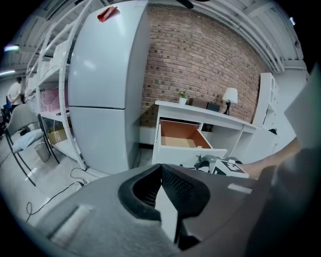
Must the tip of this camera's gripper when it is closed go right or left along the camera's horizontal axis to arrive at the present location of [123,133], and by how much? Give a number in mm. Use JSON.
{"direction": "left", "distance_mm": 246}

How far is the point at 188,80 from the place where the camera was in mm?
879

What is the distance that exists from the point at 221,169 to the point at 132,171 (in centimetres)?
17.3

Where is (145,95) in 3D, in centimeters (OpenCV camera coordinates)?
(-19.3, -42.5, 94.5)

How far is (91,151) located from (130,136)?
0.41 meters

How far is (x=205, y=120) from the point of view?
496 millimetres

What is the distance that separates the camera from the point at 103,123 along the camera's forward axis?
425 millimetres

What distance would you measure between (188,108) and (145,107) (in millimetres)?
711

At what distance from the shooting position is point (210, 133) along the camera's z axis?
41.71 inches

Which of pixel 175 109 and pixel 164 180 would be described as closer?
pixel 164 180

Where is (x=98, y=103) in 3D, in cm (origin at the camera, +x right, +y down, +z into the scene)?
(-37.6, -14.5, 37.7)

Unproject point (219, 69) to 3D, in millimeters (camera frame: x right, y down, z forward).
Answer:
(892, -862, 801)

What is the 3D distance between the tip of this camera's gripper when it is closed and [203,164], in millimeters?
218

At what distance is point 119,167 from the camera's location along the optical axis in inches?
23.16

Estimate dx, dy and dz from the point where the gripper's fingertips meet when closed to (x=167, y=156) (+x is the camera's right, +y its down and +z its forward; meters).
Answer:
(0.020, 0.055, 0.164)

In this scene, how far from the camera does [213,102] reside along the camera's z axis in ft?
3.23

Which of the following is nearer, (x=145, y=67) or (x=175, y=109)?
(x=175, y=109)

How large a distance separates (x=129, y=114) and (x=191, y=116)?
435 millimetres

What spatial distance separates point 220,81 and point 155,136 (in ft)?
4.13

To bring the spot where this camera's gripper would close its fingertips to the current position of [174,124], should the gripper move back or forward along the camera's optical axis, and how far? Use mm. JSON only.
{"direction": "forward", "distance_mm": 397}

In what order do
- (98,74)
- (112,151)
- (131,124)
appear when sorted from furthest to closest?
(131,124) → (112,151) → (98,74)

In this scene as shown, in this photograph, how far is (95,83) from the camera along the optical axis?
33.2cm

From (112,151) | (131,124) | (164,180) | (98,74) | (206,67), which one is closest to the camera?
(164,180)

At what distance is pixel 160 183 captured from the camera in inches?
3.92

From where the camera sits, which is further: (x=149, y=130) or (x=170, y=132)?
(x=149, y=130)

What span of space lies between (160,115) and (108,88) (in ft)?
1.14

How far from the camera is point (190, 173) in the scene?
0.246 ft
